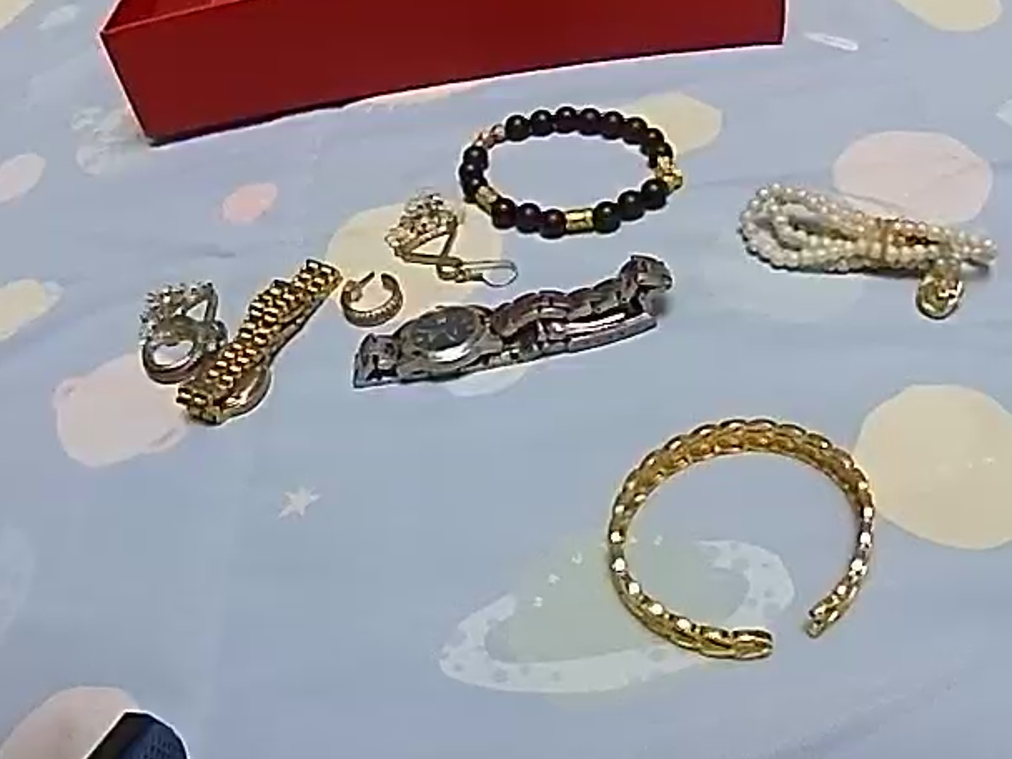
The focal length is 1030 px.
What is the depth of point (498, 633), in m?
0.214
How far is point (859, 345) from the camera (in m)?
0.253
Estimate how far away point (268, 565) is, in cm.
23.1
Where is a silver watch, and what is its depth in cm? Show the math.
Location: (511, 328)
Opposite edges: (353, 371), (669, 288)
Apparent size = √((669 - 353)² + (371 - 288)²) = 327 px
Physical size ≈ 8.4 cm
Depth = focal length × physical size / apparent size = 1030 × 8.4 / 327 = 26.5 cm
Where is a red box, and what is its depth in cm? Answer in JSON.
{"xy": [463, 30], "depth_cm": 32.8}
